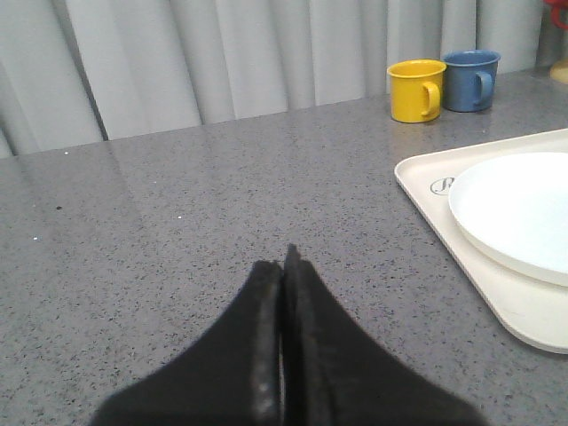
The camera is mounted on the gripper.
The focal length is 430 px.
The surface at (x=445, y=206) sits 418 mm from the camera.
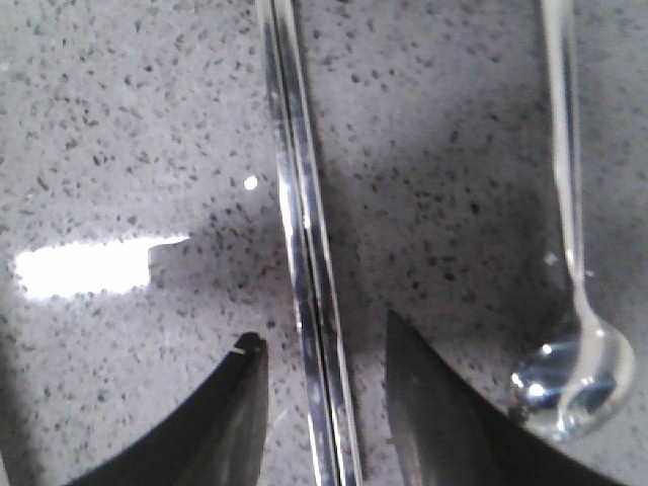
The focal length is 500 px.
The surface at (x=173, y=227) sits 138 mm from the camera.
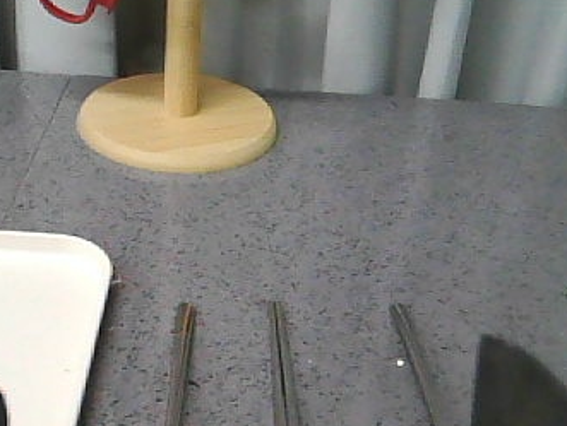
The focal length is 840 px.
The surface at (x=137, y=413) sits 384 mm from the camera.
